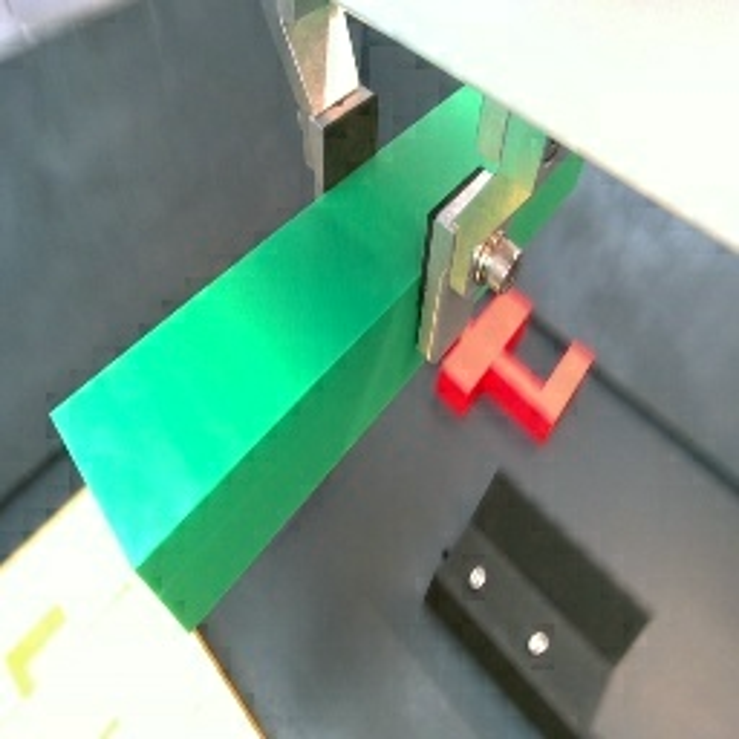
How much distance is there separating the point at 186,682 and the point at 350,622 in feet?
0.372

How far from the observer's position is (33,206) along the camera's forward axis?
346mm

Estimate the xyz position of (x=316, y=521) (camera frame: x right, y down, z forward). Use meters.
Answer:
(-0.035, 0.086, 0.352)

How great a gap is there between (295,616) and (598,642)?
21.0 cm

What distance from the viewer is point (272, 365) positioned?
0.393 ft

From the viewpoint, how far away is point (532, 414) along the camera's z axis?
0.377 meters

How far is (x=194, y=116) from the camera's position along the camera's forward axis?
1.347ft

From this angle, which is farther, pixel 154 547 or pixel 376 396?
pixel 376 396

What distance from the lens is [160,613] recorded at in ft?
0.876

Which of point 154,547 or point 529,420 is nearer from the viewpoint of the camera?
point 154,547

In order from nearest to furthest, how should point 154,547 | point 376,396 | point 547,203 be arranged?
point 154,547 → point 376,396 → point 547,203

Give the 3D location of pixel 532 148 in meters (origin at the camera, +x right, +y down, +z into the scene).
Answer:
(0.041, -0.040, 0.107)

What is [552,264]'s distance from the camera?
426 millimetres

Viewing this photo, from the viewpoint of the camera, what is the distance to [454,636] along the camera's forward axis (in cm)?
31.6

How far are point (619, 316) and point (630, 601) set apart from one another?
0.625 feet

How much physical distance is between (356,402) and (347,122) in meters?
0.067

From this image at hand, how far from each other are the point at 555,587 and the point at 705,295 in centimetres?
21.0

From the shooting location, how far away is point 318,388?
0.121 m

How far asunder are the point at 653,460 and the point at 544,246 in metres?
0.171

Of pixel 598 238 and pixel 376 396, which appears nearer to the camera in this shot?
pixel 376 396

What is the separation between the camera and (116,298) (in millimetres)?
382

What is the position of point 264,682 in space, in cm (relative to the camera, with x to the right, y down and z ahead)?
(-6.5, 15.6, 30.0)

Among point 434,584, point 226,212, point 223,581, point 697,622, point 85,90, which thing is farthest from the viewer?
point 226,212
